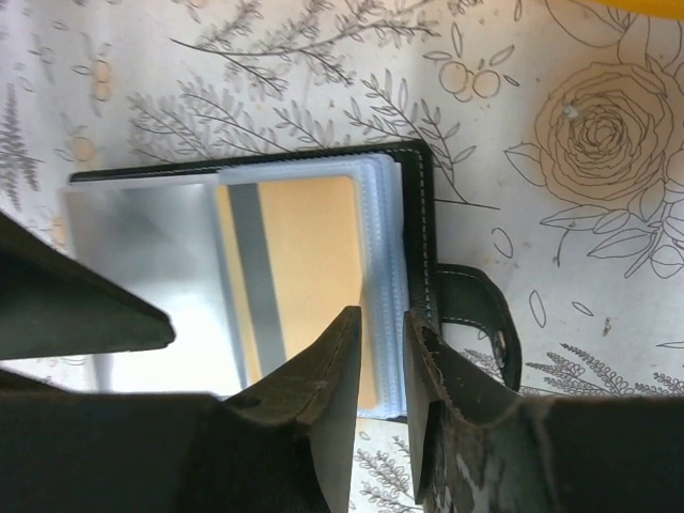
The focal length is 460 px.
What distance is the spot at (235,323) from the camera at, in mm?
188 mm
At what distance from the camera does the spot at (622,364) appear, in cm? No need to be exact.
14 cm
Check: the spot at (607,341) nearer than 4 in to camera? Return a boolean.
False
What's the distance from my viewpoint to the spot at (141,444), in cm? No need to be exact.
3 cm
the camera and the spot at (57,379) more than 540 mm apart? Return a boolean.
False
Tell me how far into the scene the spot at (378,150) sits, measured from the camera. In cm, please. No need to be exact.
16 cm
